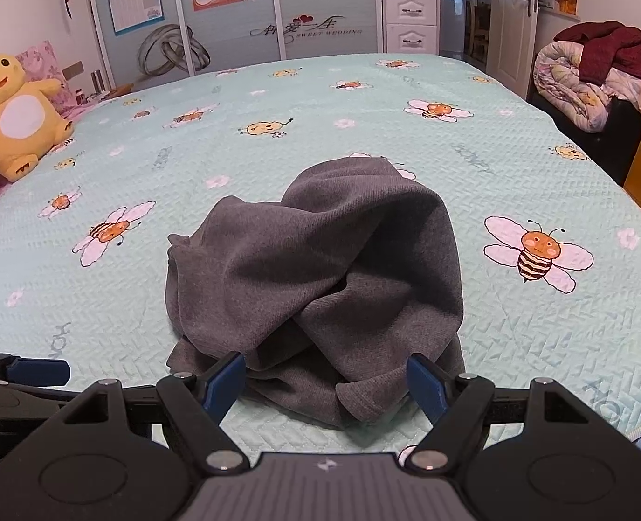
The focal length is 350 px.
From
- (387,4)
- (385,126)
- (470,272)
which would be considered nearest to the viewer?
(470,272)

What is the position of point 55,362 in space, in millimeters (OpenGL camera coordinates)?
(-176, -64, -174)

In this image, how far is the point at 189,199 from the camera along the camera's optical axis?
2.016ft

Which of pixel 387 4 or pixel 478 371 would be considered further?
pixel 387 4

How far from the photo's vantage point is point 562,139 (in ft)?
2.341

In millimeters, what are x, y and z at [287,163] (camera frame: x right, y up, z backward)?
(-65, 194, -675)

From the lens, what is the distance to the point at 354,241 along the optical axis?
0.944 ft

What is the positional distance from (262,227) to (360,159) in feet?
0.472

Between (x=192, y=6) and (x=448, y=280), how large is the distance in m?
2.519

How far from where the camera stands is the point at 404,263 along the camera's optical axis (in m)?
0.304

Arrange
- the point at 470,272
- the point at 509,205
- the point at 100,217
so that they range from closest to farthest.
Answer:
the point at 470,272 → the point at 509,205 → the point at 100,217

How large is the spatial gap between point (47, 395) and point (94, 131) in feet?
4.482

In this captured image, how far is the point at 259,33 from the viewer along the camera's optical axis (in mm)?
1980

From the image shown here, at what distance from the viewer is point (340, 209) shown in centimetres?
26.7

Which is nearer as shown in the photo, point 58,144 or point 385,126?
point 385,126

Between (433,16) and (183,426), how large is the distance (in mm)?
2587

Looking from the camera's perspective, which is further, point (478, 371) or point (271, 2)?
point (271, 2)

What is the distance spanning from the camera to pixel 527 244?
0.453m

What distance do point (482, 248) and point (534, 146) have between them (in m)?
0.436

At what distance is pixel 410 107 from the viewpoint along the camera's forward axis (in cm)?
85.7

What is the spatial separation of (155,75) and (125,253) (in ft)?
7.488

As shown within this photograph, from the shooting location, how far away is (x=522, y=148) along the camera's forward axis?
669mm

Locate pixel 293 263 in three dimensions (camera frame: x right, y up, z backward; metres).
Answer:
(-0.022, -0.002, -0.287)
